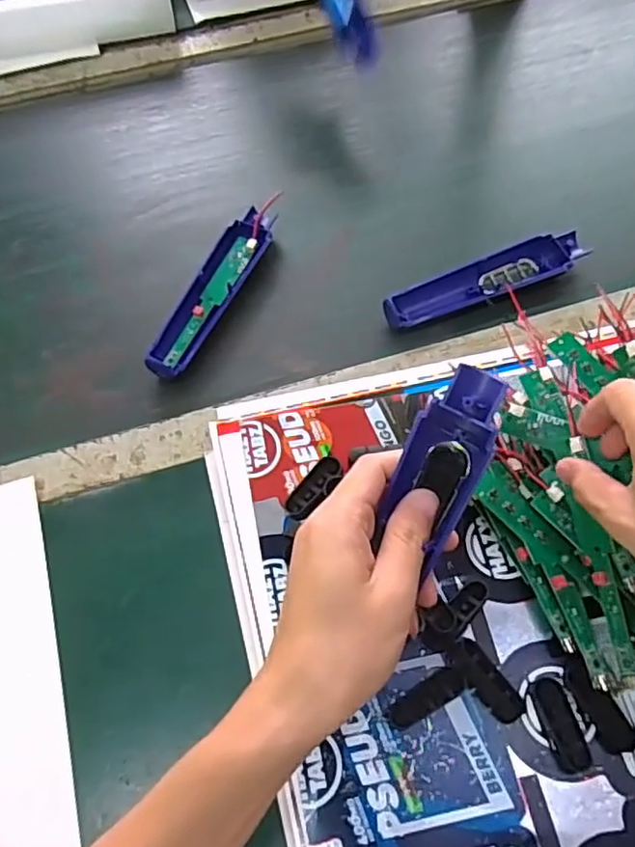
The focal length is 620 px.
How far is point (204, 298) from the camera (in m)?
0.492
